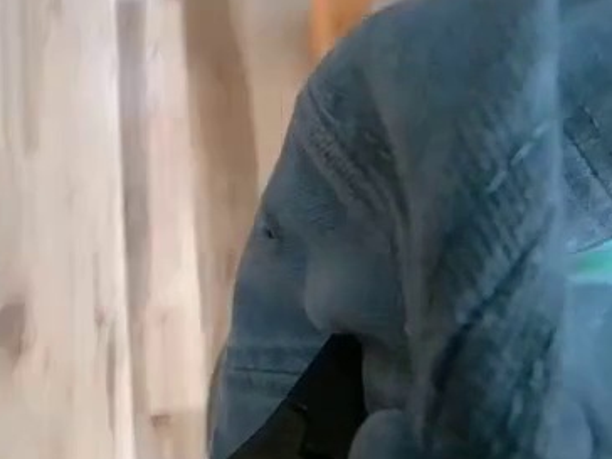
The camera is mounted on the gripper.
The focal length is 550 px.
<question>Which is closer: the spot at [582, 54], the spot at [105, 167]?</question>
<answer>spot at [582, 54]</answer>
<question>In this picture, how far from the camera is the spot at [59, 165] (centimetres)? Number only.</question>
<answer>33.8</answer>
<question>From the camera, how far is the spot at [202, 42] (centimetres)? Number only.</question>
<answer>37.6</answer>
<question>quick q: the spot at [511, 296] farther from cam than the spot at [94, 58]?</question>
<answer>No</answer>
